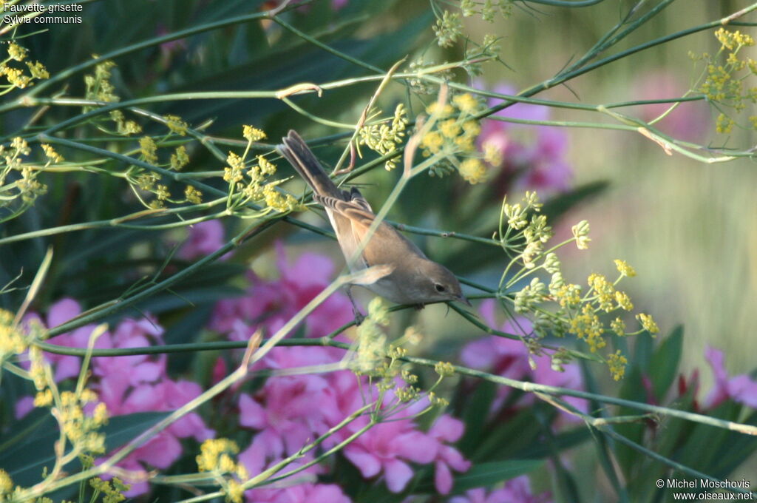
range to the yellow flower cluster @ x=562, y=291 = 52 cm.
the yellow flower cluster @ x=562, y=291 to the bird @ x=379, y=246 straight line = 24 cm.
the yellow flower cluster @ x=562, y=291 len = 8 cm.
